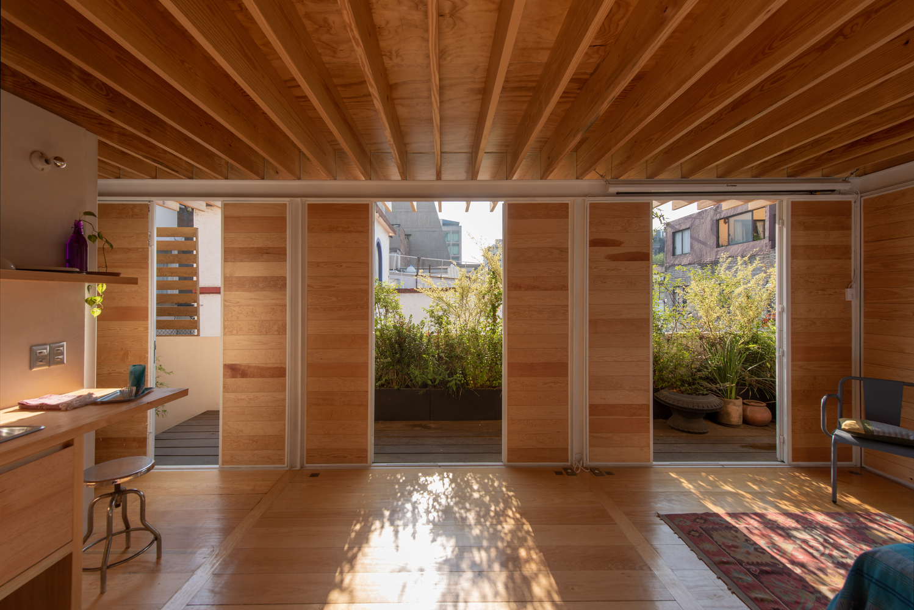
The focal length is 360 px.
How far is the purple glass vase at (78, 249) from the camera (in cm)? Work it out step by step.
Opposite edges: (79, 219), (78, 270)
Actual size ≈ 27.3 cm
Size in pixels = sqrt((79 - 78)^2 + (270 - 219)^2) = 51 px
Distance from the camera = focal length * actual size / size in pixels = 360 * 27.3 / 51 = 192.7 cm
